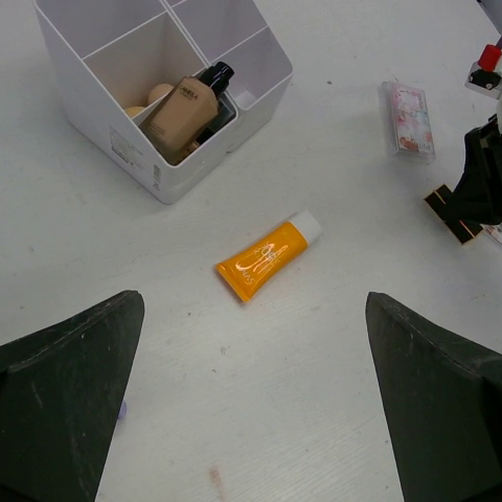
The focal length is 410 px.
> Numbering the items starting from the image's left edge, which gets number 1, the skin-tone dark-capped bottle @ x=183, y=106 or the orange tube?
The skin-tone dark-capped bottle
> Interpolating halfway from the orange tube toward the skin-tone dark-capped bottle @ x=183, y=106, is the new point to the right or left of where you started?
Left
